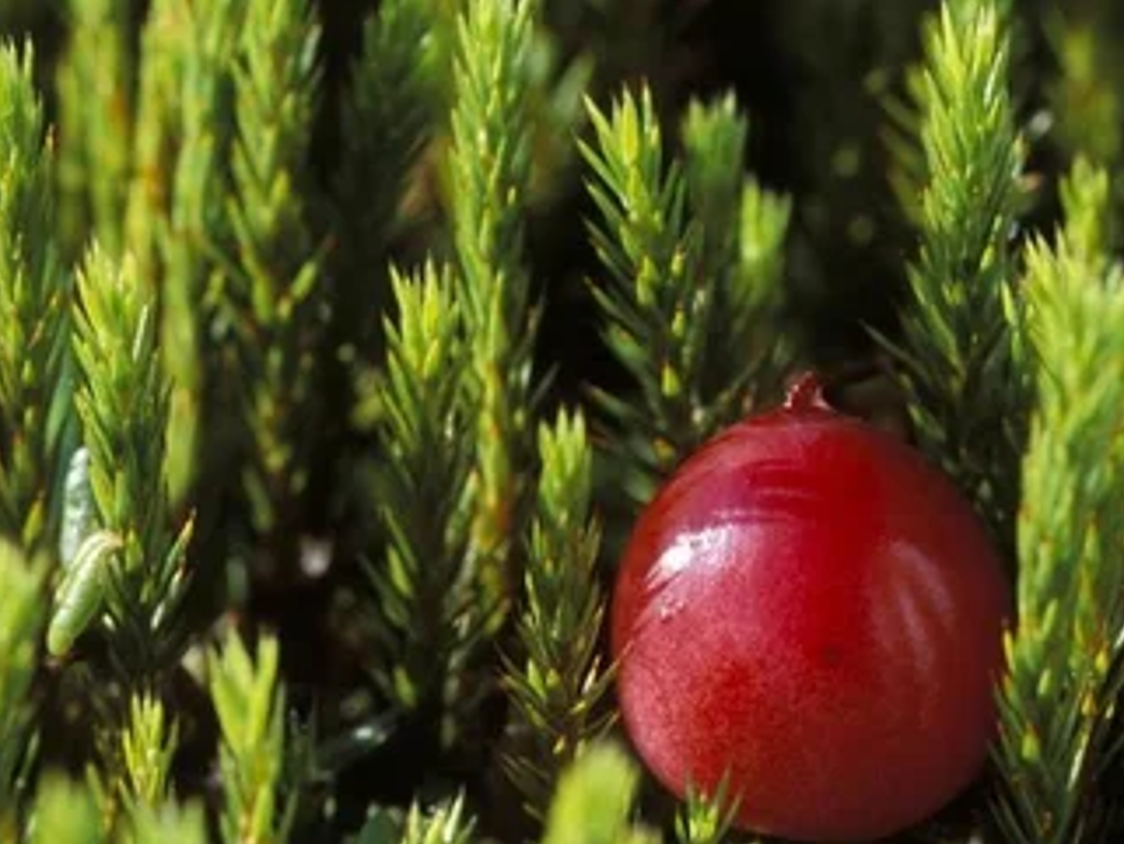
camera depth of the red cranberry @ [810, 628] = 114 mm
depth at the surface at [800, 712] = 114 mm
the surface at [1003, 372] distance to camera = 121 mm
